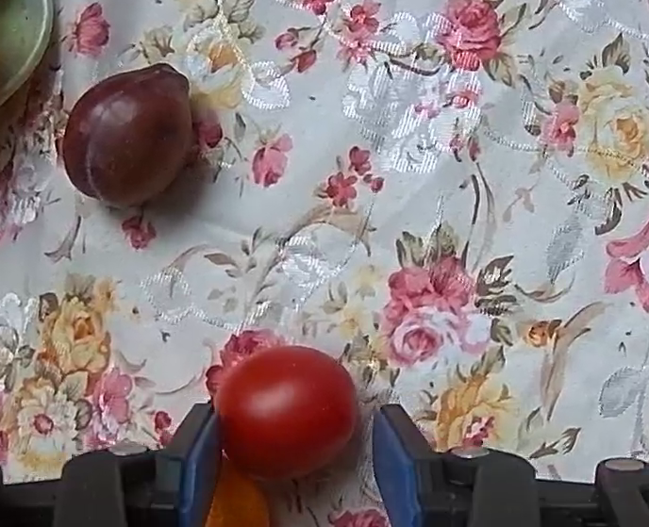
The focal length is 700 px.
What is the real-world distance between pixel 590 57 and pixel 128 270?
149mm

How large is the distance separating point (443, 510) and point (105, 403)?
12.9 cm

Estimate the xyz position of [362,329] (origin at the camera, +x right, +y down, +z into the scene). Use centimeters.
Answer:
(1.0, 1.8, 18.9)

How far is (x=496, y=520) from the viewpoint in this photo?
0.252 ft

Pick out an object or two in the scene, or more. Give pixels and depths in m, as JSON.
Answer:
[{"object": "tomato", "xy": [287, 409], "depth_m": 0.162}]

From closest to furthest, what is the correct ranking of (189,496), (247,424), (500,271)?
(189,496)
(247,424)
(500,271)

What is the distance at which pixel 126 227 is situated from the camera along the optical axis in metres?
0.201

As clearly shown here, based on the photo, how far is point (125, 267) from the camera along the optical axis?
0.199 metres

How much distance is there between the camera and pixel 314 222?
19.4 cm

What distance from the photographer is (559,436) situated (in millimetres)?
179

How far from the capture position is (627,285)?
0.595 feet

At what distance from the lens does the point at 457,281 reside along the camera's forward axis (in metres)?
0.188

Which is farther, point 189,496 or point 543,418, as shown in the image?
point 543,418

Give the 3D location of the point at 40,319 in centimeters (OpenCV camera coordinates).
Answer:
(-8.6, 1.7, 20.1)

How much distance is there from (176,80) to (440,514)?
13.8 centimetres

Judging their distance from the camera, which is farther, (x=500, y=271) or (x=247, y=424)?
(x=500, y=271)

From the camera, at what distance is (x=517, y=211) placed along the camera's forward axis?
0.188 meters

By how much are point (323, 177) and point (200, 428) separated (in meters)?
0.091
